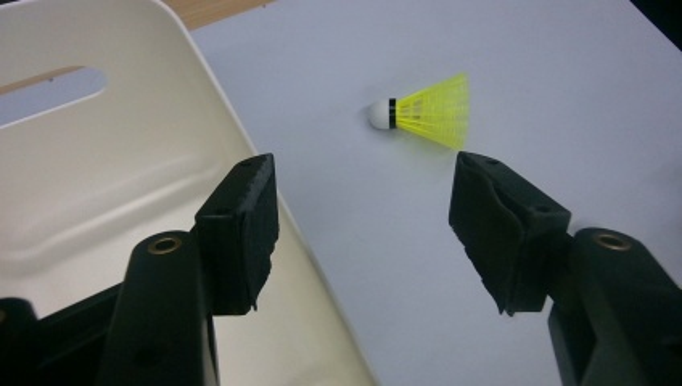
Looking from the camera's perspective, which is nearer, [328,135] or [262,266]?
[262,266]

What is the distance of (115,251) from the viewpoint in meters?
0.252

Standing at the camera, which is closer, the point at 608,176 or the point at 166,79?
the point at 166,79

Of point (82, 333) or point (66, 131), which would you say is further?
point (66, 131)

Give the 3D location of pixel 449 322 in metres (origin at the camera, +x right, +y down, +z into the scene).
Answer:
(0.085, 0.101, 0.272)

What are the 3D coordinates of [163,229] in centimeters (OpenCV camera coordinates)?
(-13.4, 2.7, 26.2)

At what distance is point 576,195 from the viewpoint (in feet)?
1.066

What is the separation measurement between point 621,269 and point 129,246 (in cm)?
28.3

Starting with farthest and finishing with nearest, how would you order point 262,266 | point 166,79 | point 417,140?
point 417,140, point 166,79, point 262,266

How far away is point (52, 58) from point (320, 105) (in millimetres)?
195

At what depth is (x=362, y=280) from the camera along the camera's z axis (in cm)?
27.4

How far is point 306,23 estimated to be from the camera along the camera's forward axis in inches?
13.76

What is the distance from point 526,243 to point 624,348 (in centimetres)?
2.7

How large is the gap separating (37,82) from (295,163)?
0.745 ft

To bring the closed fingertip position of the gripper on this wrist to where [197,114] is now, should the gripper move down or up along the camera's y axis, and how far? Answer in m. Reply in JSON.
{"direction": "up", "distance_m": 0.048}

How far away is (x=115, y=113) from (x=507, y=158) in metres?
0.319

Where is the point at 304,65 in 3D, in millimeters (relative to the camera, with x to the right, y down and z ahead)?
(-35, -123, 333)

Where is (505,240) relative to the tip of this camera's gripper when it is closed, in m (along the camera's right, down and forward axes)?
(0.033, 0.015, -0.028)

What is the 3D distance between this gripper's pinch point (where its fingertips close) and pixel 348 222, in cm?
18.3

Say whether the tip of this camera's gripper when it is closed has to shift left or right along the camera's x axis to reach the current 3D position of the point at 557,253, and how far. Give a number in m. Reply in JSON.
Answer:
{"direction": "right", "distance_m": 0.042}

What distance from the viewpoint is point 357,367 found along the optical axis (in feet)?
0.831

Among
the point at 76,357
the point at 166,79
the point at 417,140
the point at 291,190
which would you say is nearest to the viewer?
the point at 76,357

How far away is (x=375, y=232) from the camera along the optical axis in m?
0.288

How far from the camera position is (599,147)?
13.66 inches

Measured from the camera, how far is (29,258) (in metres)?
0.242

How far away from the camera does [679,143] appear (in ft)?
1.187

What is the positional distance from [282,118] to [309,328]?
0.178 meters
